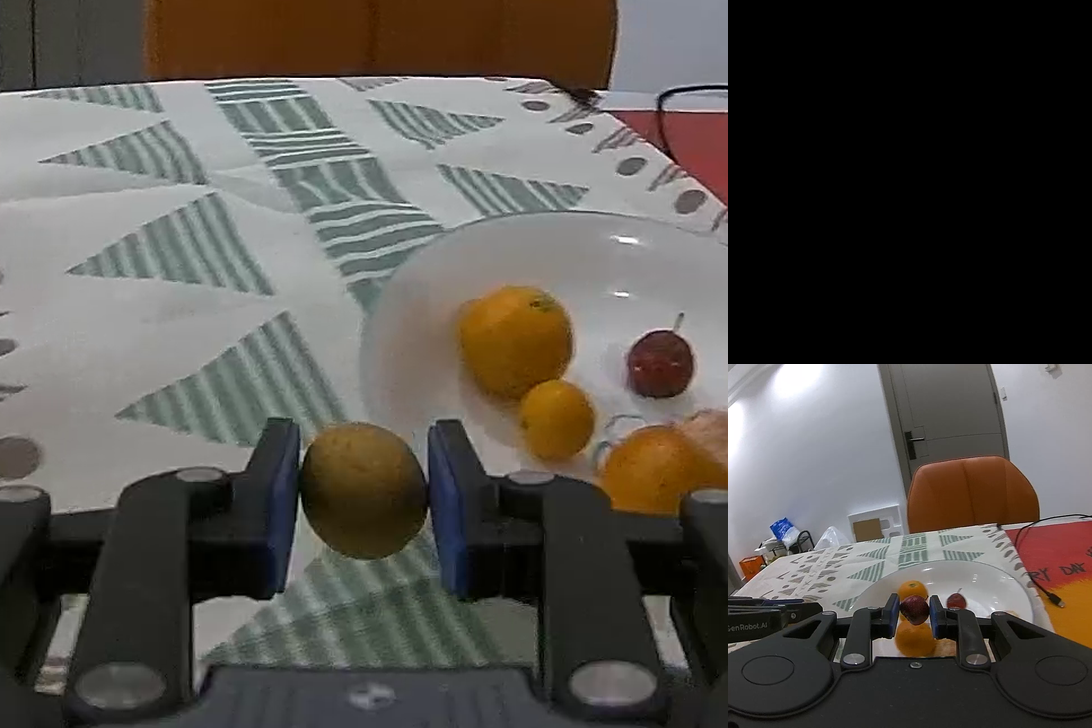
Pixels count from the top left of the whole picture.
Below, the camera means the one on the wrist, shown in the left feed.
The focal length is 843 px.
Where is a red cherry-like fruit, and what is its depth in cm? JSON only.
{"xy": [659, 367], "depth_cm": 28.7}
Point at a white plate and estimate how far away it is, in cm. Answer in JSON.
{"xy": [613, 244], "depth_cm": 32.5}
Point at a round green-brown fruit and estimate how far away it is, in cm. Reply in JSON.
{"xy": [362, 490], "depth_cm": 12.8}
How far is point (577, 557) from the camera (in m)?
0.082
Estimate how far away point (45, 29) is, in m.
1.542
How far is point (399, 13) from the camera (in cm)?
78.2
